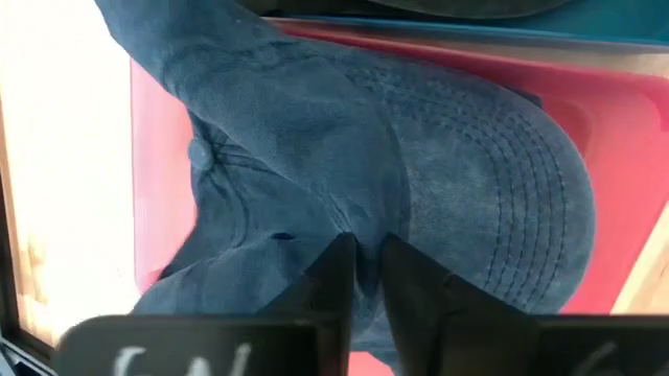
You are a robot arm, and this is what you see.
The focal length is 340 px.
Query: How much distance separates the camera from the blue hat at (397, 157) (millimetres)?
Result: The image puts the blue hat at (397, 157) at a depth of 114 mm.
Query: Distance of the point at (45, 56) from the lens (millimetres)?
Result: Looking through the camera, the point at (45, 56) is about 311 mm away.
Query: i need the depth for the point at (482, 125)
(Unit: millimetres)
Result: The range from the camera to the point at (482, 125) is 113 mm.
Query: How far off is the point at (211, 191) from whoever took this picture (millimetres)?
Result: From where the picture was taken, the point at (211, 191) is about 152 mm away.
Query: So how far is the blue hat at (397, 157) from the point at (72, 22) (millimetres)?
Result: Measured point to point, the blue hat at (397, 157) and the point at (72, 22) are 334 mm apart.
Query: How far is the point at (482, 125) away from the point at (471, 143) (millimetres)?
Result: The point at (482, 125) and the point at (471, 143) are 7 mm apart.
